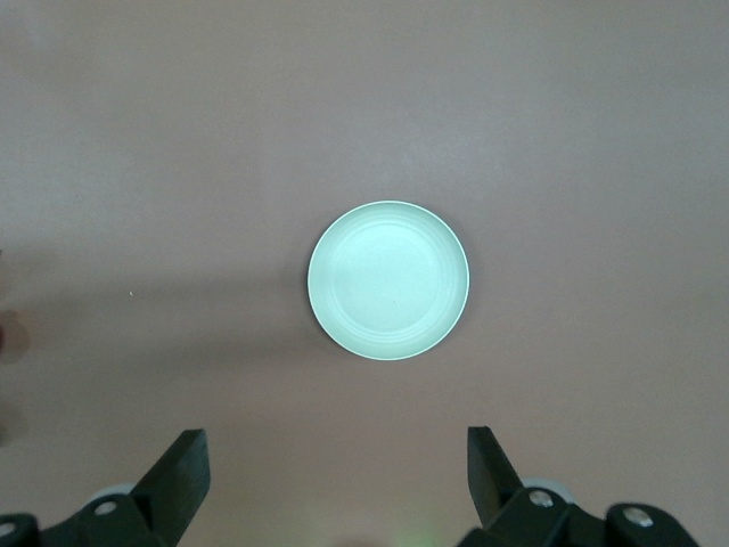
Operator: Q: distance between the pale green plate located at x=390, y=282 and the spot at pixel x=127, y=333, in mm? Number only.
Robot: 388
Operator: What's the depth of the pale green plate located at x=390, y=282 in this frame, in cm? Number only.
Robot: 62.7
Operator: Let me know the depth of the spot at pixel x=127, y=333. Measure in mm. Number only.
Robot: 636
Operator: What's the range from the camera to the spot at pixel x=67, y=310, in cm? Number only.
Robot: 62.9
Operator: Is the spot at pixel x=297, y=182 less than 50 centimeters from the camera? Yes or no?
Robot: No.
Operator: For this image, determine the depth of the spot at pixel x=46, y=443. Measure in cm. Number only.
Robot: 65.8
